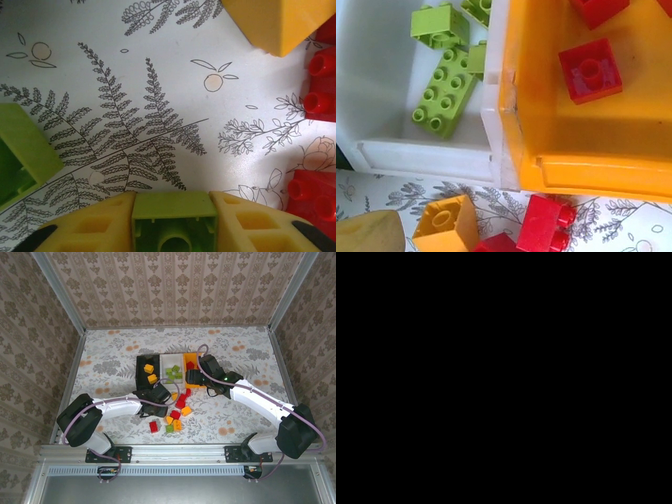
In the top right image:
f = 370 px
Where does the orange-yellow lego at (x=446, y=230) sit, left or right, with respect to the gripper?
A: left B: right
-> A
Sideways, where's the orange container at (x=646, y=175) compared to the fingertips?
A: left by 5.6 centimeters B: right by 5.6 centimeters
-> B
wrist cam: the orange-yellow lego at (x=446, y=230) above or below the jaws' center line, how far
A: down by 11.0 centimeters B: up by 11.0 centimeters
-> A
